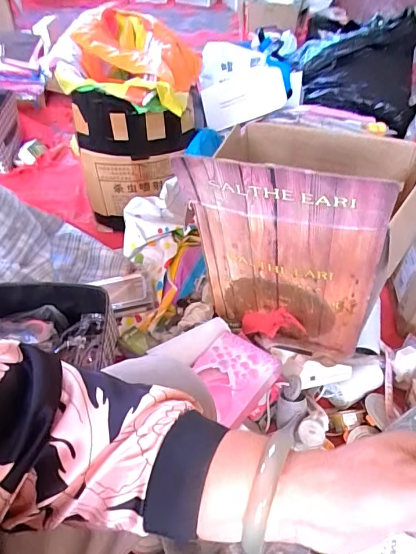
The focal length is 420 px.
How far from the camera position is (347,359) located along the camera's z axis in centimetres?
83.8

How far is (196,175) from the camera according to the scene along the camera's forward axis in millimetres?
613

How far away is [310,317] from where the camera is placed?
794 mm

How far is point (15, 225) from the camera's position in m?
0.97

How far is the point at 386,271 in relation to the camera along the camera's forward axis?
668 mm

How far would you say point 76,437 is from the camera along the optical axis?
265mm

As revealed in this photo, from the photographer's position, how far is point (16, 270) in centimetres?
103.8

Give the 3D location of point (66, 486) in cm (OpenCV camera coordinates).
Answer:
(-9.1, 13.5, 26.4)

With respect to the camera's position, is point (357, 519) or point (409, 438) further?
point (409, 438)

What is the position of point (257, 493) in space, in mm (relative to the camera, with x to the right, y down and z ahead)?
(29, 128, 240)

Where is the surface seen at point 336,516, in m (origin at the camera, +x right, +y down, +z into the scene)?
(0.071, 0.132, 0.223)

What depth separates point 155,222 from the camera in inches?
44.99

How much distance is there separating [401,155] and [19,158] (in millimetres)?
1327

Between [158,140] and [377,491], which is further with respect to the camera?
[158,140]

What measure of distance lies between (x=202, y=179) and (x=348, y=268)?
0.27 m

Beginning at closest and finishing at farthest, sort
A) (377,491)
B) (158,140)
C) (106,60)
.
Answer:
(377,491), (158,140), (106,60)

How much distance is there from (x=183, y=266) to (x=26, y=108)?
1288mm

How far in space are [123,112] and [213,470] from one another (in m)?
0.87

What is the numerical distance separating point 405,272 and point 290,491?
86.3 cm

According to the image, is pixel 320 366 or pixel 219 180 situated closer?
pixel 219 180

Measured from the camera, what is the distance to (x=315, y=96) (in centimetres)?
141.5

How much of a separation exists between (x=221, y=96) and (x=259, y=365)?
2.549ft

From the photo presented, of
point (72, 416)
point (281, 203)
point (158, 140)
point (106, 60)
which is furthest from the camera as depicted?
point (106, 60)
